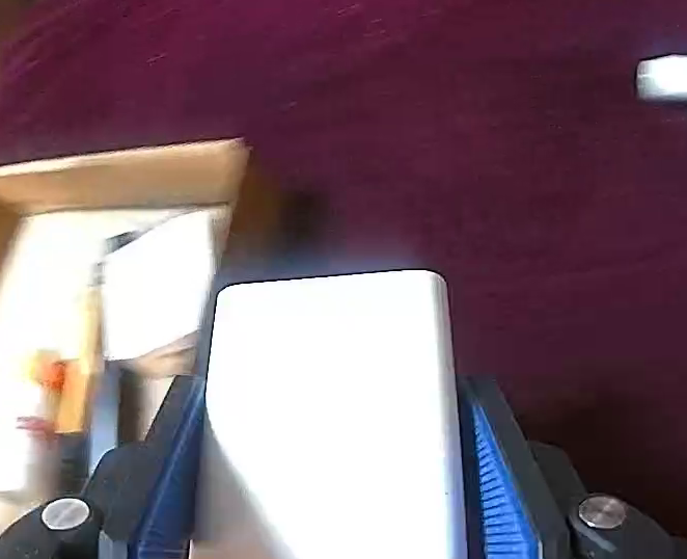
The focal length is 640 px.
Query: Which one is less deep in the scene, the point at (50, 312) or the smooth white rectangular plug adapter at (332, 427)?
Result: The smooth white rectangular plug adapter at (332, 427)
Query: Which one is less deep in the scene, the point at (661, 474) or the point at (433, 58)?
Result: The point at (661, 474)
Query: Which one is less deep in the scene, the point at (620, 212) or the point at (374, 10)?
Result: The point at (620, 212)
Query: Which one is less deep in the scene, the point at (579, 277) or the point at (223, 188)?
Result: The point at (579, 277)
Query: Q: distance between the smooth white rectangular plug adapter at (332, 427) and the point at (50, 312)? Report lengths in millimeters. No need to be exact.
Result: 225 mm
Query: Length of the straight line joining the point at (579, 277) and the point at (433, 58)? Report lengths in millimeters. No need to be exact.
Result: 110 mm
